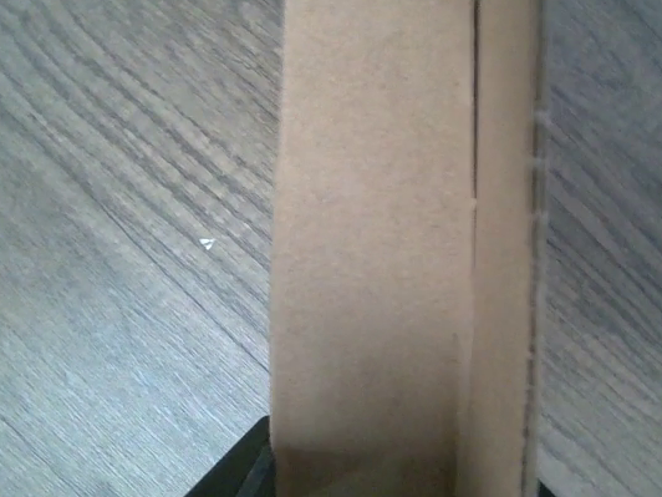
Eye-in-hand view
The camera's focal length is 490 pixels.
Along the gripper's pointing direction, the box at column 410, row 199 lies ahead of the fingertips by 0.012 m.
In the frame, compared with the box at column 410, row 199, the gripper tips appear lower.
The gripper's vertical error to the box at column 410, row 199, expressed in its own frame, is 0.046 m up.
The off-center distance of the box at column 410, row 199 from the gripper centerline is 0.007 m to the right.
